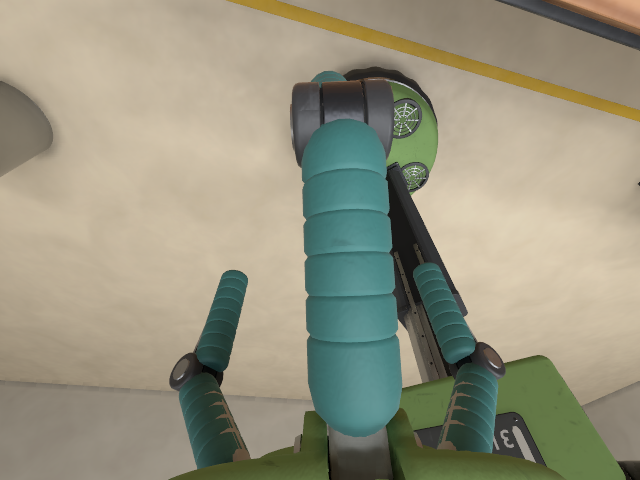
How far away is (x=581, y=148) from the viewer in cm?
135.1

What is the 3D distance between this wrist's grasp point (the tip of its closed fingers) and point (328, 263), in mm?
92

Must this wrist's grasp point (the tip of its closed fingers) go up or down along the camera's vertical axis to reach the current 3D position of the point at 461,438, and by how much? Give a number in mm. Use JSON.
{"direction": "down", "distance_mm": 61}

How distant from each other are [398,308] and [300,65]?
38.35 inches

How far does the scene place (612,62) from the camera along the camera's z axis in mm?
1116

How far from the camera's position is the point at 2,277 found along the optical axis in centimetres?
185.1

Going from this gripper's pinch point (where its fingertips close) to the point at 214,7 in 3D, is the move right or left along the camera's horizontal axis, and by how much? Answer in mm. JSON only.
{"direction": "left", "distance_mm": 369}

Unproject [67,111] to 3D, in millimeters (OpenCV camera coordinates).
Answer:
(-1062, -540, 1189)

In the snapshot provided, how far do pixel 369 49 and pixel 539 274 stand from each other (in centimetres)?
186.3

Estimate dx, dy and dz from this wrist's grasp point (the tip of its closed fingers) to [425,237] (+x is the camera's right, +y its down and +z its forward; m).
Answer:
(0.299, -0.003, 0.682)

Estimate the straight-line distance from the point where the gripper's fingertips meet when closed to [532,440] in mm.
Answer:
352

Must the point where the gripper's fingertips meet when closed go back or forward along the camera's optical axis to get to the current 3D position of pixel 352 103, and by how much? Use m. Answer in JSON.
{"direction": "back", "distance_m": 0.088}

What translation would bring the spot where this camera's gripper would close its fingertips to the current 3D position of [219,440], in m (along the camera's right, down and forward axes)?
(-0.034, 0.063, -0.048)

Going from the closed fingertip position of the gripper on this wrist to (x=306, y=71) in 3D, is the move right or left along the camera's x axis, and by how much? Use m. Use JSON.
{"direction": "left", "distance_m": 0.058}

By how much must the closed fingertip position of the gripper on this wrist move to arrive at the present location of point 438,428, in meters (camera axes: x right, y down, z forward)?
(0.142, 0.237, 0.218)

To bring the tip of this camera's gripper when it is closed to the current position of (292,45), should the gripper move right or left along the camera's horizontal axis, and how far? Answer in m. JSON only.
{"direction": "left", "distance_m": 0.107}

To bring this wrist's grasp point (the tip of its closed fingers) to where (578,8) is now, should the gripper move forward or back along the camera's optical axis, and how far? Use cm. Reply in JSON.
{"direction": "forward", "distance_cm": 20.9}

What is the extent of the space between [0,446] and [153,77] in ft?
11.703

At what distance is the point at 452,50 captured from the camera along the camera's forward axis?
3.534ft

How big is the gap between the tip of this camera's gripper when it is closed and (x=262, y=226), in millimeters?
1527
